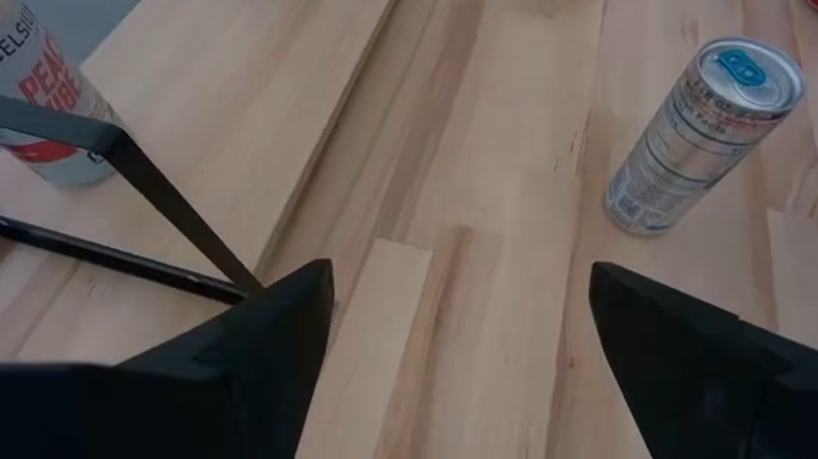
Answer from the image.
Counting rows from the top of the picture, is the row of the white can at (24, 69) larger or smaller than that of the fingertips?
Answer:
smaller
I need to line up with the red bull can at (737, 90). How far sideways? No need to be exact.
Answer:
6 inches right
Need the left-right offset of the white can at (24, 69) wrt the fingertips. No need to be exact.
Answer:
8 inches left
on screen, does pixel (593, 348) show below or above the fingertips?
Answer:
below
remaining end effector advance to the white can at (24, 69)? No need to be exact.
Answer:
approx. 5 inches
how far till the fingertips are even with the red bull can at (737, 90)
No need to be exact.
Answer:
approx. 5 inches
